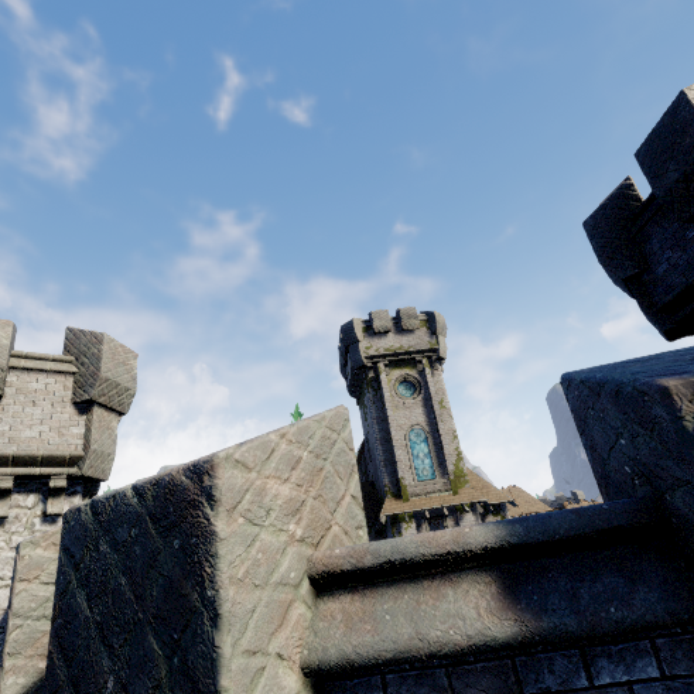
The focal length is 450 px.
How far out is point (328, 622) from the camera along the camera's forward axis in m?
2.10

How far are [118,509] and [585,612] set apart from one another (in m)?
2.29

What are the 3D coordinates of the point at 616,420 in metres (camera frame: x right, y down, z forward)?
(1.43, 0.40, 2.36)

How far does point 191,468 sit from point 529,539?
1642 mm

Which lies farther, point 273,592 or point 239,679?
point 273,592

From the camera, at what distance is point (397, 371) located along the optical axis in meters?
33.6

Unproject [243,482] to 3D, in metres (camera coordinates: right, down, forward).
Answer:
(-0.49, 0.65, 2.12)

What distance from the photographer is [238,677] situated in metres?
1.70

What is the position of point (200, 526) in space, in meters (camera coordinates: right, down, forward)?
(-0.65, 0.80, 1.96)

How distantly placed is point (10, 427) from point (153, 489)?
1034 cm

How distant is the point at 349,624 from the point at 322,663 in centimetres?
20

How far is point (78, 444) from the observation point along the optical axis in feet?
35.0

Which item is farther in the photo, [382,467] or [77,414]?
[382,467]

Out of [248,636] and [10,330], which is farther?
[10,330]

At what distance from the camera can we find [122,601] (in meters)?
2.10

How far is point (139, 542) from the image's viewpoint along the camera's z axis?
2166mm

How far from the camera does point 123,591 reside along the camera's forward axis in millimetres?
2120

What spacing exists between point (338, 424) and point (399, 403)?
98.0 ft

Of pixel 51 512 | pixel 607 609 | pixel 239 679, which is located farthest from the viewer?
pixel 51 512

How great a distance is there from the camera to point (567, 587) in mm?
1973

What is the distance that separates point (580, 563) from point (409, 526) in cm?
2848

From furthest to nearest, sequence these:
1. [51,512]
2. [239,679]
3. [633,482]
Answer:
[51,512] > [633,482] > [239,679]

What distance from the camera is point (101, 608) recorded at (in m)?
2.18
